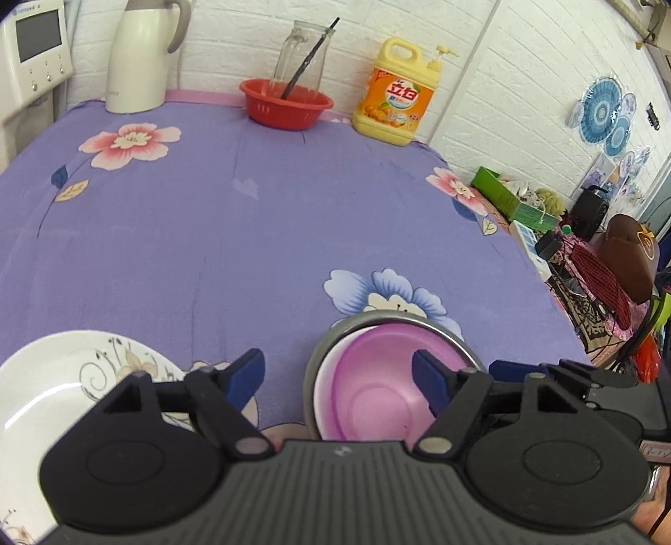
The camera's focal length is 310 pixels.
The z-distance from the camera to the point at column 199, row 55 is 48 centimetres.
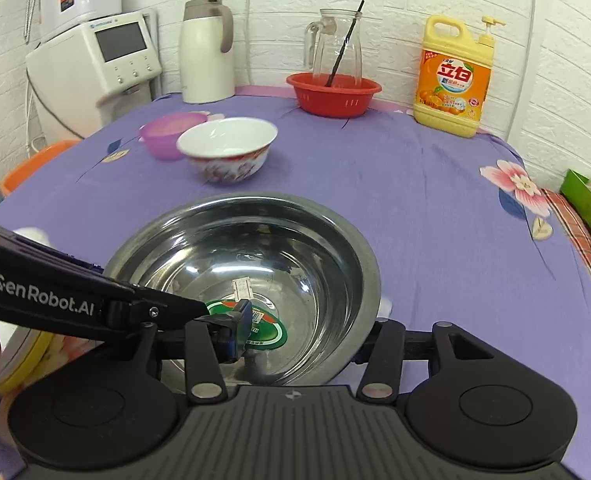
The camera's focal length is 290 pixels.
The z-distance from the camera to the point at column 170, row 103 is 60 centimetres.
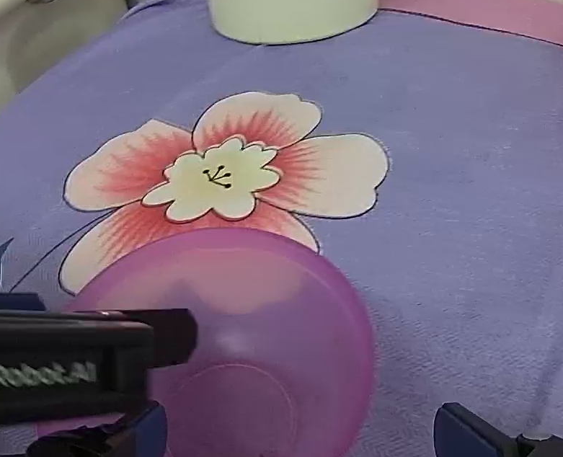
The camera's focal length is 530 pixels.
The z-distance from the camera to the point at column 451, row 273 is 20 centimetres.
